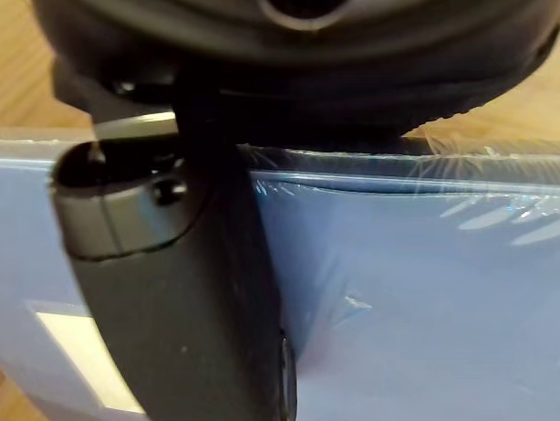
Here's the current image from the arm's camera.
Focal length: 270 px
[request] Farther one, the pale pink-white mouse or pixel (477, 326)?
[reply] Not in the image.
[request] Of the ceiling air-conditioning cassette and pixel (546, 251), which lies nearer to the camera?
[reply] Ceiling air-conditioning cassette not visible.
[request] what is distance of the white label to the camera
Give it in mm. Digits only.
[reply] 139
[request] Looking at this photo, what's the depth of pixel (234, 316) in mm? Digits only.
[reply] 61
